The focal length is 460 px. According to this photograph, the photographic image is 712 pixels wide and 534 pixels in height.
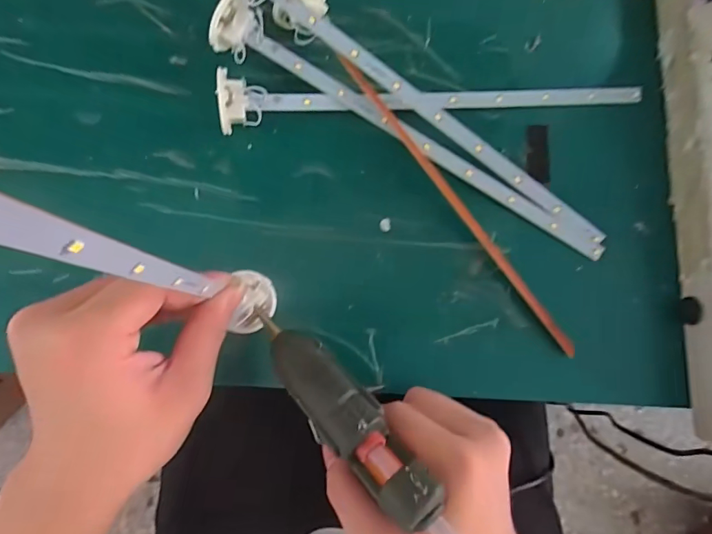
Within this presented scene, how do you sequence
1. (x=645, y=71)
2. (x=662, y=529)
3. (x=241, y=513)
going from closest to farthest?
(x=645, y=71) → (x=241, y=513) → (x=662, y=529)

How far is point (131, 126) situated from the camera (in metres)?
0.31

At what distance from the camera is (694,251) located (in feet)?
0.96

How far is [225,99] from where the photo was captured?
0.28 metres

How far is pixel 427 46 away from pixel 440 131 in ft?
0.24

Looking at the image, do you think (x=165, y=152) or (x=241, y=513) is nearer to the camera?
(x=165, y=152)

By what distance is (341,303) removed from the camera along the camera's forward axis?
0.970 feet

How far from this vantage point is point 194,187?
11.94 inches

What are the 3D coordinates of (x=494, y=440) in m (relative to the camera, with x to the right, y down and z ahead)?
(0.067, 0.084, 0.222)

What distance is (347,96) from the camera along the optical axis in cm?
30.4

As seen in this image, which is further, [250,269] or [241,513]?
[241,513]

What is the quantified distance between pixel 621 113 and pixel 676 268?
0.381ft

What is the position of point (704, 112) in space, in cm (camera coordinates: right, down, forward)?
(22.5, -10.0, 29.4)

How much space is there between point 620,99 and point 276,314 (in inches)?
11.19

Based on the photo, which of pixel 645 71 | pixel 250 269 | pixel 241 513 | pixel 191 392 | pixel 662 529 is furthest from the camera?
pixel 662 529

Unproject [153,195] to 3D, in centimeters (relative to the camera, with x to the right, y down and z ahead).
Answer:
(-13.5, -4.8, 30.3)

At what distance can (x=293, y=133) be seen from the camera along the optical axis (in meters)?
0.31

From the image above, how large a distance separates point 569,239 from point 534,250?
0.92 inches

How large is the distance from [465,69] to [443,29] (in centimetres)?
3.6

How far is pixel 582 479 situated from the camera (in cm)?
101.0

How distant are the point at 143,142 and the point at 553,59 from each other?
293 mm

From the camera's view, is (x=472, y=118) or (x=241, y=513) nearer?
(x=472, y=118)

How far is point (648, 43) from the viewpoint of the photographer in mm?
338
